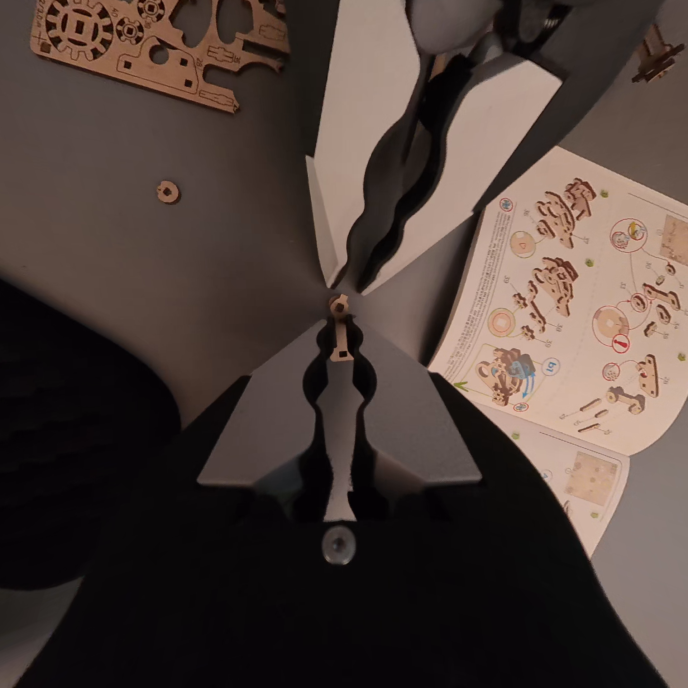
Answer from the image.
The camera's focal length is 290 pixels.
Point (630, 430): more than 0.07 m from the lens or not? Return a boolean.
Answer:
True
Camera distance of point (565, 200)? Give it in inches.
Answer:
6.3 in
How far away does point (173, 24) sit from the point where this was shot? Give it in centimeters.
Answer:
14.4 cm
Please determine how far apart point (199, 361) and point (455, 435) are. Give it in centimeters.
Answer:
13.5 cm
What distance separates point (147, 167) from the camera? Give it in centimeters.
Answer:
14.7 cm
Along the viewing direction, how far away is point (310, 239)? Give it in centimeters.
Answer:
15.6 cm
